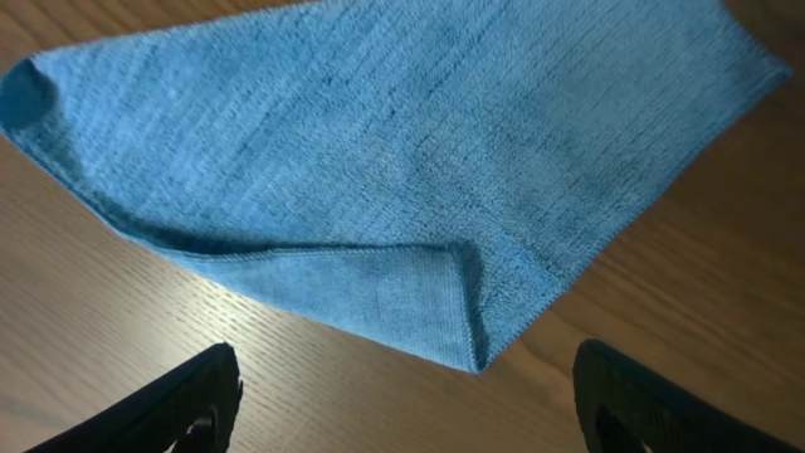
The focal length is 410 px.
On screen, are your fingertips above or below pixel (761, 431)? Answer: above
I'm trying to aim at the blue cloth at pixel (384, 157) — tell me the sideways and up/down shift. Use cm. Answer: 0.9 to the left / 1.1 up
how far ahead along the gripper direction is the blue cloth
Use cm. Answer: 14.7
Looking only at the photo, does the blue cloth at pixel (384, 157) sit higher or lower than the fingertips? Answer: higher
